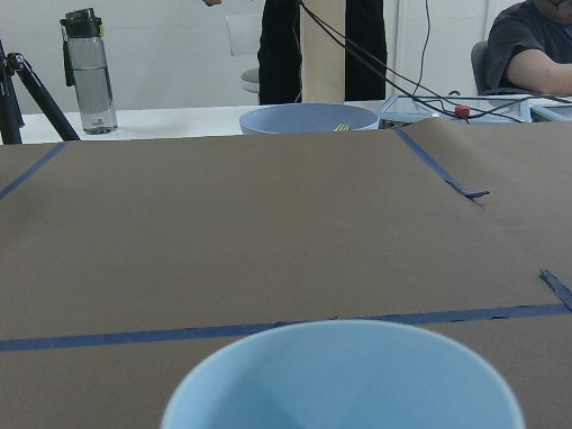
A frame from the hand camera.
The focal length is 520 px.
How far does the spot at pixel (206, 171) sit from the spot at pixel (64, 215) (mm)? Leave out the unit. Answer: 142
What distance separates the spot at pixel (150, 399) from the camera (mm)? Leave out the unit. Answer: 233
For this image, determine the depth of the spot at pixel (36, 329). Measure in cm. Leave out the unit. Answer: 28
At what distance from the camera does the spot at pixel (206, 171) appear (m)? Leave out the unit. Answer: 0.52
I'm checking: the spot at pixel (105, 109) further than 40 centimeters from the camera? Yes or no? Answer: Yes.
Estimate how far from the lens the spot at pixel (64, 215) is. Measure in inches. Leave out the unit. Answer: 17
